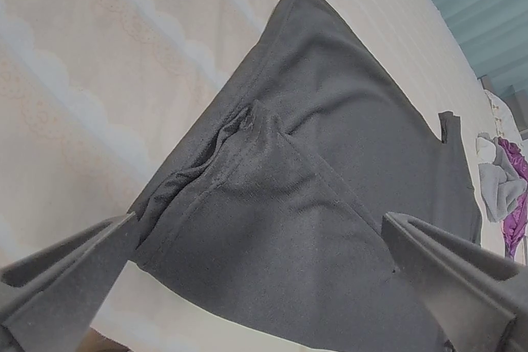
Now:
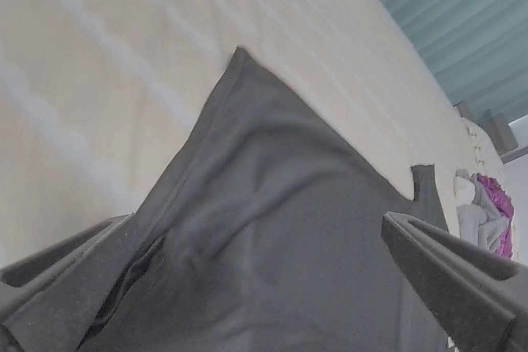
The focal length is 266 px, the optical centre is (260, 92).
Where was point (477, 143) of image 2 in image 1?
[499, 115]
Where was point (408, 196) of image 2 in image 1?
[438, 137]
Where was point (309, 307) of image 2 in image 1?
[363, 201]
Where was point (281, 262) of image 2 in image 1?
[339, 155]
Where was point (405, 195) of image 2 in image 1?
[435, 134]
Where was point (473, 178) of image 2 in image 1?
[494, 140]
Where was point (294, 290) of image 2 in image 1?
[351, 182]
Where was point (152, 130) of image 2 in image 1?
[232, 25]
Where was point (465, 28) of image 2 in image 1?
[491, 1]
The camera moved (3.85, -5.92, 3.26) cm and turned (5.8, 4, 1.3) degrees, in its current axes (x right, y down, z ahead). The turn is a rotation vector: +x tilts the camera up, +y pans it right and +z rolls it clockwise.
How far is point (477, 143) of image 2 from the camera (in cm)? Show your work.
Match in image 1: (499, 115)
Lens distortion: too large to triangulate
Estimated depth ≈ 117.2 cm
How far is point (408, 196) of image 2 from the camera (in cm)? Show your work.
Match in image 1: (438, 137)
Lens distortion: too large to triangulate
Estimated depth ≈ 40.0 cm
